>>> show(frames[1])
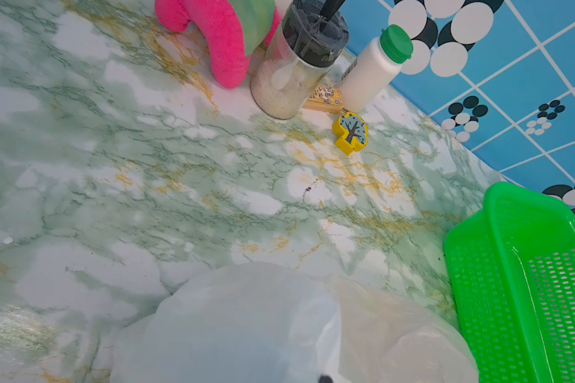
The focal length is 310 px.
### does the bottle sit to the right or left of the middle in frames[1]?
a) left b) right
b

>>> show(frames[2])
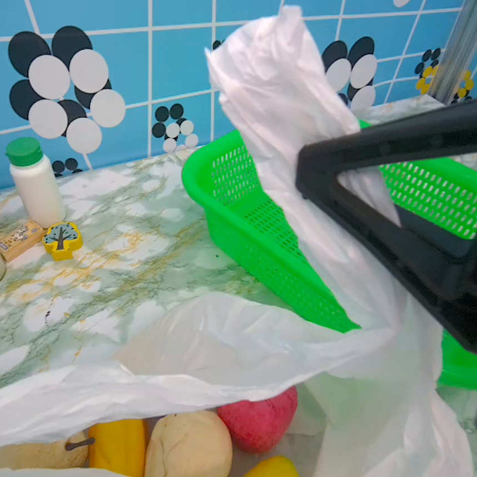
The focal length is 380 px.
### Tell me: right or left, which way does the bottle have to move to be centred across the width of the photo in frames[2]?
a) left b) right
b

